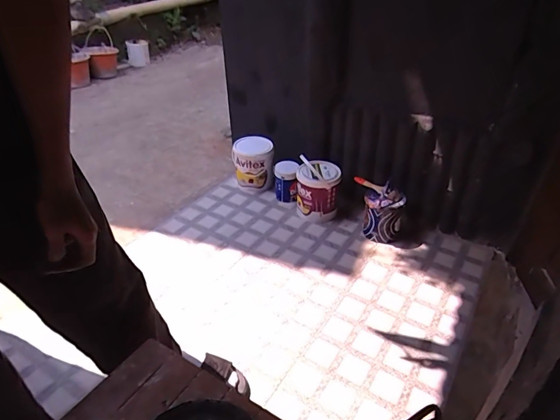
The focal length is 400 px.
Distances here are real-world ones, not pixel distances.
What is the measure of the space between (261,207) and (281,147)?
1.133 ft

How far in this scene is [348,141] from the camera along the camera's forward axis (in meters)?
1.66

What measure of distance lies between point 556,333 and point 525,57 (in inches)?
40.61

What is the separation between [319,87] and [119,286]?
1.14 m

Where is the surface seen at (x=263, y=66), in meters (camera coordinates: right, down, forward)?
(-0.072, -0.638, 1.789)

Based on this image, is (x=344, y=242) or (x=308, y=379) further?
(x=344, y=242)

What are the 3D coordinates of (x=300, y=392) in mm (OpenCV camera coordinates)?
(55, 489, 1055)

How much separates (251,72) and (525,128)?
1173mm

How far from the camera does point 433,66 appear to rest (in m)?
1.58

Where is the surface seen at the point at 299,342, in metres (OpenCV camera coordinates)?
(0.059, 0.397, 1.175)

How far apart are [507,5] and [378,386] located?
1.18 meters

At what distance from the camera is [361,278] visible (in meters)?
1.43

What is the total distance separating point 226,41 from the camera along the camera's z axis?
6.059ft

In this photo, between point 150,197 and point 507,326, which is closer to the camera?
point 507,326

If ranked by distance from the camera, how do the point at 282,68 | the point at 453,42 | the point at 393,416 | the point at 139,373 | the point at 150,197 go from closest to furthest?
the point at 139,373 < the point at 393,416 < the point at 453,42 < the point at 282,68 < the point at 150,197

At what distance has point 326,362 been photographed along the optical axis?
112.7cm

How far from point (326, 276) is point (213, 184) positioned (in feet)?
2.51

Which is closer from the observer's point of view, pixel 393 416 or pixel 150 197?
pixel 393 416

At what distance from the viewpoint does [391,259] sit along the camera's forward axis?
149.7 centimetres

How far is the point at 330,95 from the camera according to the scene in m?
1.60

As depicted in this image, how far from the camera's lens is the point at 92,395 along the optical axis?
22.91 inches

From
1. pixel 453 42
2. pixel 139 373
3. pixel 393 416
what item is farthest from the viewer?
pixel 453 42

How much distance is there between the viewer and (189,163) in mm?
2126
